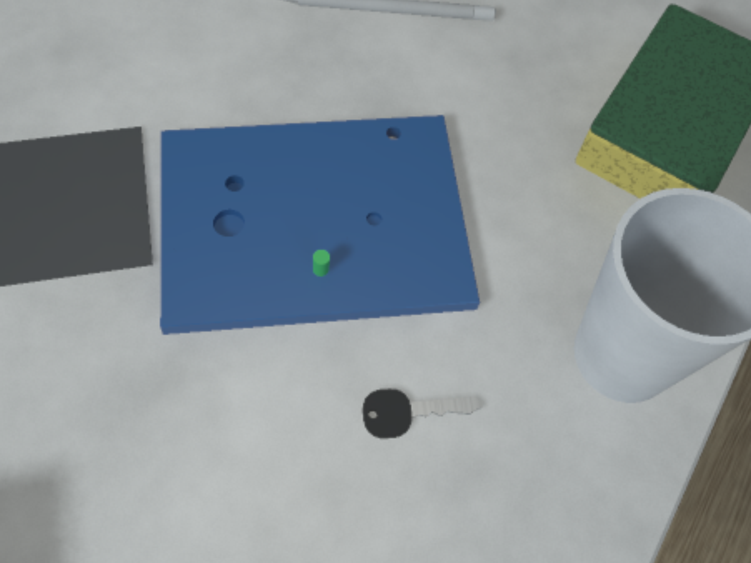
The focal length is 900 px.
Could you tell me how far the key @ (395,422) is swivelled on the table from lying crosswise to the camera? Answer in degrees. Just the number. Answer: 7
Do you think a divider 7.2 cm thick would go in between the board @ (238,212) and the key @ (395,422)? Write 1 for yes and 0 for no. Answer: 0
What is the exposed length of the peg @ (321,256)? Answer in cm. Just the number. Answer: 1.3
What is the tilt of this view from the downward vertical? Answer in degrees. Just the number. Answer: 26
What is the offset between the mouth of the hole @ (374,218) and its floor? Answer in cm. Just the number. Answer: 0.4
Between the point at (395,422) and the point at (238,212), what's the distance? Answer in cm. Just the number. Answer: 13.0
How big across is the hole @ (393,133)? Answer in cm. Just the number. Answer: 0.8
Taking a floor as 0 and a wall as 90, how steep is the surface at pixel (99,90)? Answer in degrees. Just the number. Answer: 0
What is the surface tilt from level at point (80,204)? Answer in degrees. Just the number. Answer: 0
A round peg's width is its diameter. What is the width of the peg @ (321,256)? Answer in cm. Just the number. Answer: 0.8
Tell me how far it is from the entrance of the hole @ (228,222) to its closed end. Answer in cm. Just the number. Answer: 0.6
